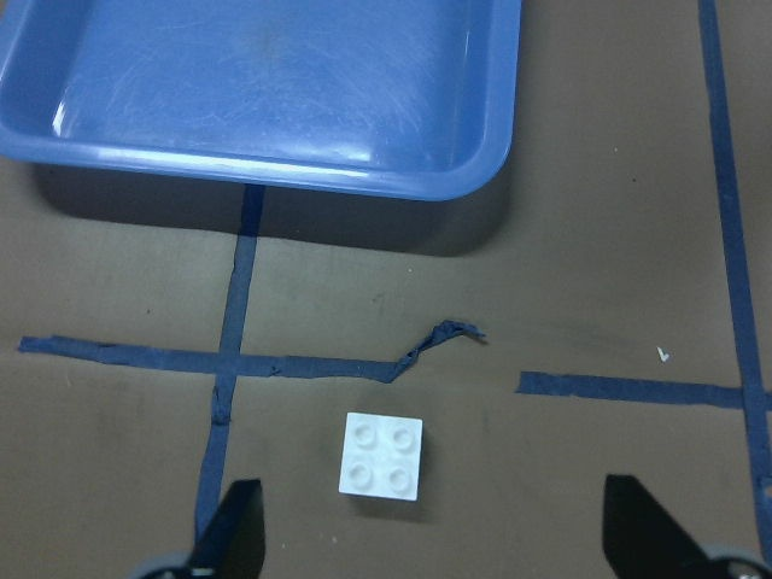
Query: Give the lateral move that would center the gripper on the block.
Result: Left: 1.5 centimetres
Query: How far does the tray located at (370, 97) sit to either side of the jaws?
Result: Left: 2.2 centimetres
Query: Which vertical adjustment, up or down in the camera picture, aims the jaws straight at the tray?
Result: Up
